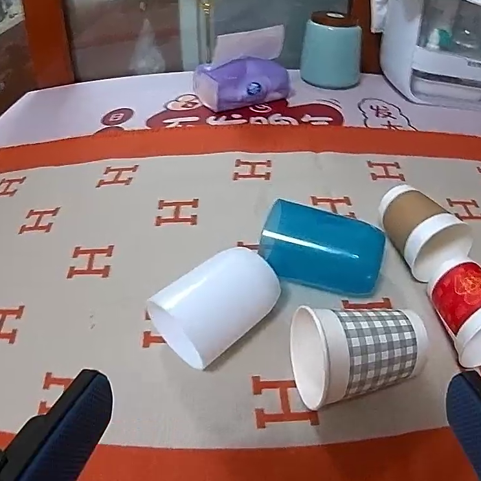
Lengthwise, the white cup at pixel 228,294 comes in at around 10.1 cm.
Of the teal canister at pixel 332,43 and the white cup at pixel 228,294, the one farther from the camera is the teal canister.
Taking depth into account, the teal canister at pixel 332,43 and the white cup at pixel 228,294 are 53.5 cm apart.
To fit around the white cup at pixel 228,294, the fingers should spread 6.2 cm.
